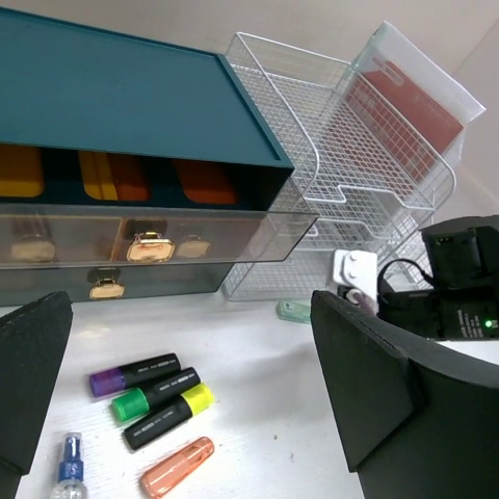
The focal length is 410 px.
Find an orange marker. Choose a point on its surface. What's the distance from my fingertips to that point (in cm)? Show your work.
Where the fingertips would meet: at (187, 299), depth ≈ 14.9 cm
Orange marker: at (160, 478), depth ≈ 39.3 cm
Ahead = object depth − fingertip depth = 39.3 − 14.9 = 24.4 cm
Right of the fingertips ≈ -3.6 cm
Down from the fingertips ≈ 20.1 cm
Straight-line distance = √(ahead² + right² + down²) = √(24.4² + (-3.6)² + 20.1²) = 31.8 cm
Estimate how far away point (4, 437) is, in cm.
10.1
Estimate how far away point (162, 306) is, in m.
0.538
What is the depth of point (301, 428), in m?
0.491
